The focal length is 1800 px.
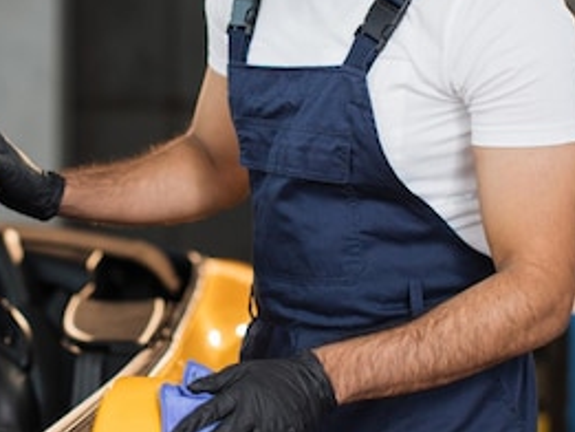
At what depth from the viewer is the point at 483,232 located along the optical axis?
2.08 metres

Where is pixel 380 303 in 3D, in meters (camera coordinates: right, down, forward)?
(0.10, 0.10, 2.03)

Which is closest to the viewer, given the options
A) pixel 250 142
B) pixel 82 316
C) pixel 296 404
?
pixel 296 404

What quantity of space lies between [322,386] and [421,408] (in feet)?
0.85

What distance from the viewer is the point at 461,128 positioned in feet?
6.68

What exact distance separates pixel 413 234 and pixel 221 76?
0.40 meters

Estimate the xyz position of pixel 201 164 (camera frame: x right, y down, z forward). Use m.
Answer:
(-0.11, -0.07, 2.38)

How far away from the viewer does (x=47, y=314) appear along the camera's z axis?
309 cm

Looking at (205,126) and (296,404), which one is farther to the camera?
(205,126)

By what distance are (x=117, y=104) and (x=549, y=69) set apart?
33.3ft

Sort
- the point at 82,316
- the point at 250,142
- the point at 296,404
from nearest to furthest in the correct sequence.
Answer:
the point at 296,404 → the point at 250,142 → the point at 82,316

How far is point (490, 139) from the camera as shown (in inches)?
76.4

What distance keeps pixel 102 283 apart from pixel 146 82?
8.92m

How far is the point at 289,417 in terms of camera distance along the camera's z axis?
175cm

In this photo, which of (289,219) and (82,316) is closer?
(289,219)

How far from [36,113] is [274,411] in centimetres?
1026

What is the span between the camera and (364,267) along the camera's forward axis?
80.0 inches

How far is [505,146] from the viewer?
1.93 metres

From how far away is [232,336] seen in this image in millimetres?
2900

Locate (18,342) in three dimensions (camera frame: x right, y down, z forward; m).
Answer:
(-0.42, 0.20, 2.79)

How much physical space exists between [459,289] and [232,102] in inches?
13.5

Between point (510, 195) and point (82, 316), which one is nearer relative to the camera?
point (510, 195)

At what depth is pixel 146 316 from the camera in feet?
9.44
